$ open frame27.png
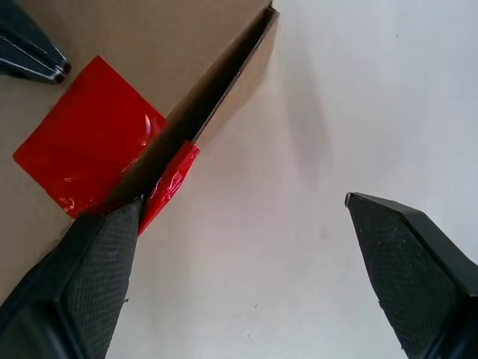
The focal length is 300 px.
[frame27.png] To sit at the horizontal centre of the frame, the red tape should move right.
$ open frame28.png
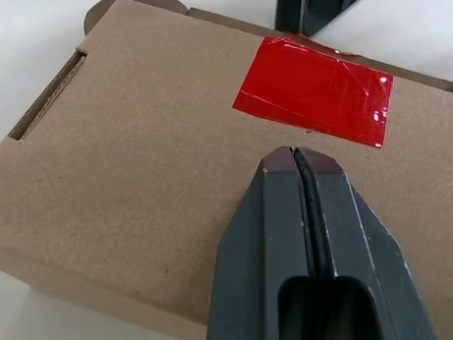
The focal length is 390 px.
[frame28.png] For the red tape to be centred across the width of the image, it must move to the left.
